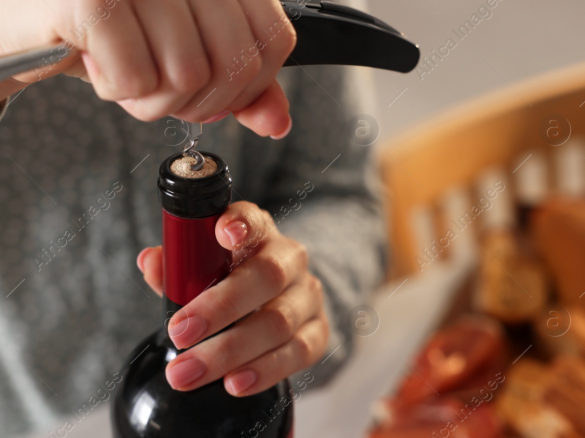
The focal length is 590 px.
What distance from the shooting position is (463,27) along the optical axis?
7.49 feet

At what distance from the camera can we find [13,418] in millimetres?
730

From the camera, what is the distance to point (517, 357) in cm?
64

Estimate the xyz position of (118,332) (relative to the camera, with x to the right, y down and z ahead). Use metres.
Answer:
(-0.21, 0.14, 0.71)

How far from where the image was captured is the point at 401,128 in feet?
6.99

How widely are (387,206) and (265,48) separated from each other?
62 centimetres

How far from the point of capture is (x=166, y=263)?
0.94 ft

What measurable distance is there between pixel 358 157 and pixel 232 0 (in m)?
0.54

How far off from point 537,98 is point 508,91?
1.9 inches

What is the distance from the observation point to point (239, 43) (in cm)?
22

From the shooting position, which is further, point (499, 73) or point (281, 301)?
point (499, 73)

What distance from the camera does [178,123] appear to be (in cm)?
68

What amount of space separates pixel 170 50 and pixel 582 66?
35.6 inches

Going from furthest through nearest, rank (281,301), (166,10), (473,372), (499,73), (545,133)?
(499,73), (545,133), (473,372), (281,301), (166,10)

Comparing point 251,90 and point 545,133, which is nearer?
point 251,90

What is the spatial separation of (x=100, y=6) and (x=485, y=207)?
77cm

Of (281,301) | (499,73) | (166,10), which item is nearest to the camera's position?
(166,10)

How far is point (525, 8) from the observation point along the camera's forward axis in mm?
2606

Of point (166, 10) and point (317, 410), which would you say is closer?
point (166, 10)

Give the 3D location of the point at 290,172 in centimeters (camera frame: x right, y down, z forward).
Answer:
(0, -6, 77)

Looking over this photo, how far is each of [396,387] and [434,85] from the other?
6.09 ft

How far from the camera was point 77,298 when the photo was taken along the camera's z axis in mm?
672

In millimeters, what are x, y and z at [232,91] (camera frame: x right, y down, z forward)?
(-23, -48, 224)
